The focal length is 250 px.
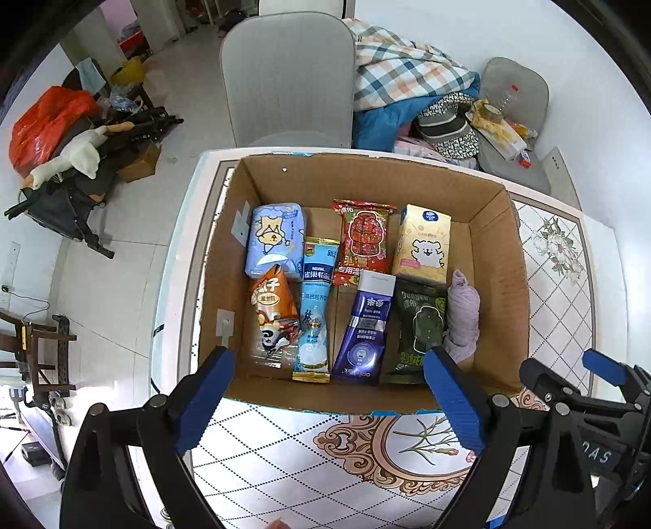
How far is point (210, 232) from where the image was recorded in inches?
13.65

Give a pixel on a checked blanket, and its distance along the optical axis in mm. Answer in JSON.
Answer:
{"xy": [399, 69], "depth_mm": 574}

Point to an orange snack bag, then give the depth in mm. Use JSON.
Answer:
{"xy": [271, 305], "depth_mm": 263}

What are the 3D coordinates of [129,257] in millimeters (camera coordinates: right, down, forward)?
(-1114, -107, 1083)

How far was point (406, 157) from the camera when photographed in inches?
14.72

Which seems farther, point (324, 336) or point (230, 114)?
point (230, 114)

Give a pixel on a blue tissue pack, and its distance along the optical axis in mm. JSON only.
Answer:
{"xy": [275, 240], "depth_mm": 297}

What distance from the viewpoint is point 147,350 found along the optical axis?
967mm

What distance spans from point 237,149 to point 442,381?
1.490ft

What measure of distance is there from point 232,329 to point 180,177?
4.469ft

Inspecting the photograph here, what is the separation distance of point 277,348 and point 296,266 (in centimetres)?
9.6

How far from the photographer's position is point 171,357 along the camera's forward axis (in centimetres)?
30.0

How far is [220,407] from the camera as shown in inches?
11.18

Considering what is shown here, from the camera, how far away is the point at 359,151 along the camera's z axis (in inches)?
14.81

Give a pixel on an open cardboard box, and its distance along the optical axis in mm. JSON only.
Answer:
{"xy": [499, 261], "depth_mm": 262}

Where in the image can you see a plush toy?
(77, 157)

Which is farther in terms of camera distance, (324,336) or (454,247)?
(454,247)

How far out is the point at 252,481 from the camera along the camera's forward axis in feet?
0.835

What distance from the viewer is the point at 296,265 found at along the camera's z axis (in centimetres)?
28.8

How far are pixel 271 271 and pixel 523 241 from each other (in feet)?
1.399

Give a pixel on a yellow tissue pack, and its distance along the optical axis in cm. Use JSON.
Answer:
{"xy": [425, 244], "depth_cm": 28.2}

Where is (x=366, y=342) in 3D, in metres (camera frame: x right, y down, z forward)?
(0.047, 0.078, 0.290)

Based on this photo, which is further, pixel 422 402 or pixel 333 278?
pixel 333 278
